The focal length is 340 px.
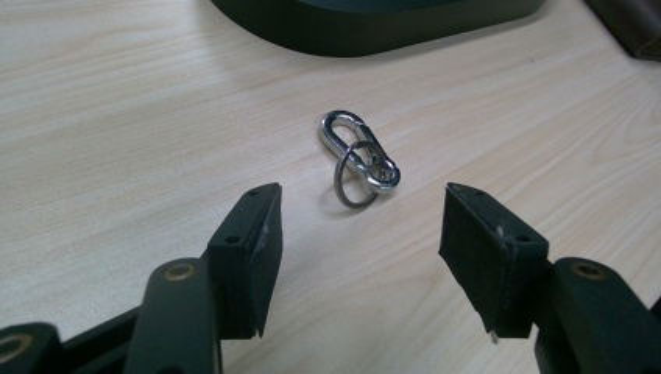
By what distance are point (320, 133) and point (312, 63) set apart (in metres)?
0.05

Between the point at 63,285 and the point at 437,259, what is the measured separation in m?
0.14

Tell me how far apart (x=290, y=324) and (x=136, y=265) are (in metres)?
0.06

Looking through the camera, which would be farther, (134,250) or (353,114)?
(353,114)

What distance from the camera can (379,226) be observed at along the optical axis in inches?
5.93

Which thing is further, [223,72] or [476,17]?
[476,17]

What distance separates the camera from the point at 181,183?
0.449ft

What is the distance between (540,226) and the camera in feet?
0.57

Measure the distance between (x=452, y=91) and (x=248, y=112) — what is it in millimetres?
121

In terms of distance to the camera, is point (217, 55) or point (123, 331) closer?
point (123, 331)

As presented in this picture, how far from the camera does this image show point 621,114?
0.23 metres

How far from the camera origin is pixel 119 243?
12.2cm

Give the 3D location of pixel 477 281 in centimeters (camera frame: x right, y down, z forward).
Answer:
(3.6, 2.3, 8.3)

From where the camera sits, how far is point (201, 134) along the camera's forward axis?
5.84 inches

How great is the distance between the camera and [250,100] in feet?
0.53

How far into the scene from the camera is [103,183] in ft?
0.42

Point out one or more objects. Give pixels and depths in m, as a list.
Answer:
- carabiner [359, 158]: 0.158 m

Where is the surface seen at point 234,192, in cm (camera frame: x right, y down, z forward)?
(-4.0, 0.2, 14.1)
